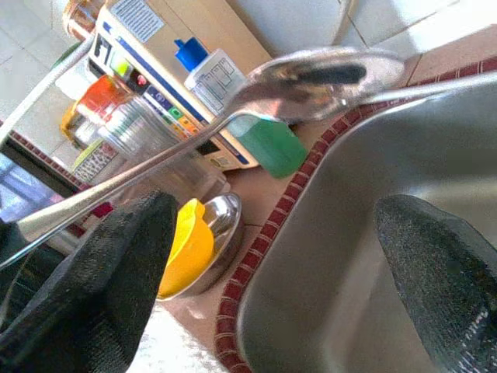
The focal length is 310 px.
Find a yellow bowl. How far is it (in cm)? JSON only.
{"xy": [192, 250], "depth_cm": 34.2}
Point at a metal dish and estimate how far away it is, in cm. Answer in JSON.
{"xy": [223, 209], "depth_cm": 41.0}
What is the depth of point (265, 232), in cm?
35.9
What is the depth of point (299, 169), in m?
0.399
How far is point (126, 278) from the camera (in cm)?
6.5
